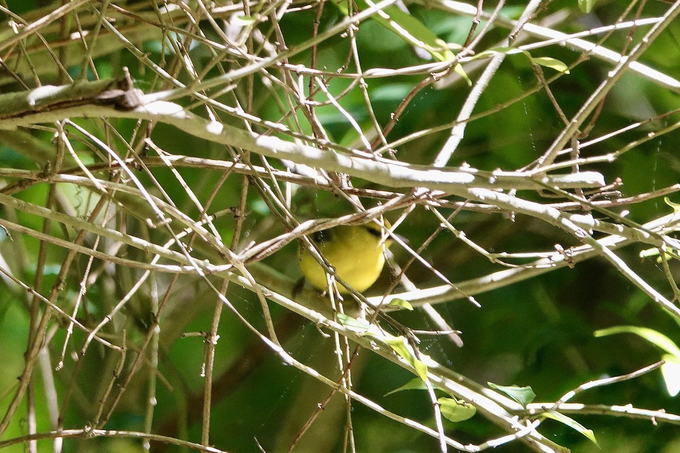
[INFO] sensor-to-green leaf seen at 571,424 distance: 54.0 cm.
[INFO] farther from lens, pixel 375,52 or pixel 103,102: Pixel 375,52.
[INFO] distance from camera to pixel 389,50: 80.7 cm.
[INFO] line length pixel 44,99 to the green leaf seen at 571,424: 34.2 cm.
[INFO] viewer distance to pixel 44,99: 43.5 cm.
